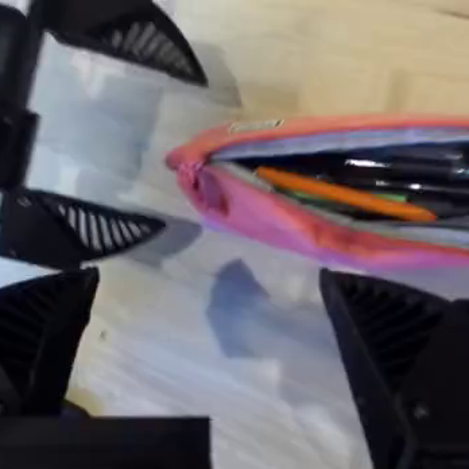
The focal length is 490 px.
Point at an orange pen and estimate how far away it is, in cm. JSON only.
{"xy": [347, 193], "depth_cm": 30.3}
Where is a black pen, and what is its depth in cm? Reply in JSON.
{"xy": [414, 170], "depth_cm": 29.9}
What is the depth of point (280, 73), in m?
0.37
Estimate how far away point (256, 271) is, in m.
0.37
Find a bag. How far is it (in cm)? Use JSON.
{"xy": [373, 202], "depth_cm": 30.1}
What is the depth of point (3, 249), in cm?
29.1
